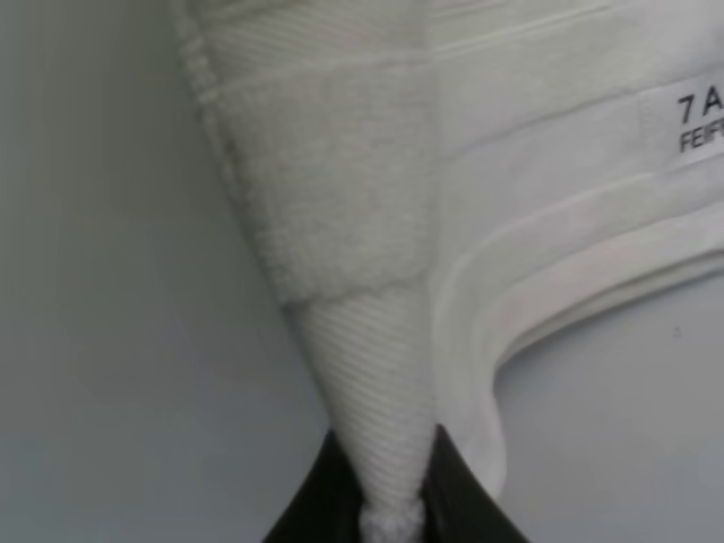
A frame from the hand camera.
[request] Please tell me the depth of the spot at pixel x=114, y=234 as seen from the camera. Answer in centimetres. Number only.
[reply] 23.4
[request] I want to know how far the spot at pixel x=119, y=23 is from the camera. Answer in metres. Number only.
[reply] 0.214
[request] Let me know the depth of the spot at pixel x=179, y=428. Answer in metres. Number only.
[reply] 0.260
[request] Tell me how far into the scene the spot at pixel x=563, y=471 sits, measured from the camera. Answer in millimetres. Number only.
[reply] 295
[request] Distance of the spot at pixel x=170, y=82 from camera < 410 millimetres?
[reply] yes
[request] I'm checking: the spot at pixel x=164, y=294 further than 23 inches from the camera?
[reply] no
